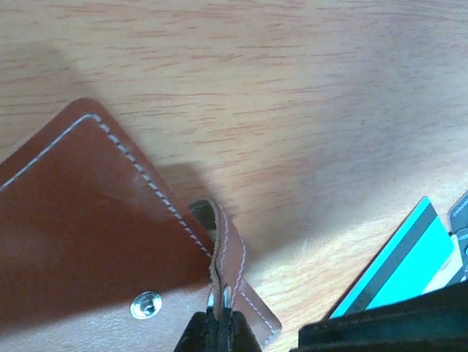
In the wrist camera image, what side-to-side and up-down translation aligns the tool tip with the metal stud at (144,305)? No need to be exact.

Left 0.02 m / up 0.00 m

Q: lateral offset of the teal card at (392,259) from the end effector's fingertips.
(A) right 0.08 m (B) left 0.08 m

(A) right 0.08 m

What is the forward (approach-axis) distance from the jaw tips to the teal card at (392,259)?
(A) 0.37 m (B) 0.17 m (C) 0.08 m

(C) 0.08 m

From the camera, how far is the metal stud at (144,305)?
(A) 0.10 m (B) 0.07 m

(A) 0.10 m

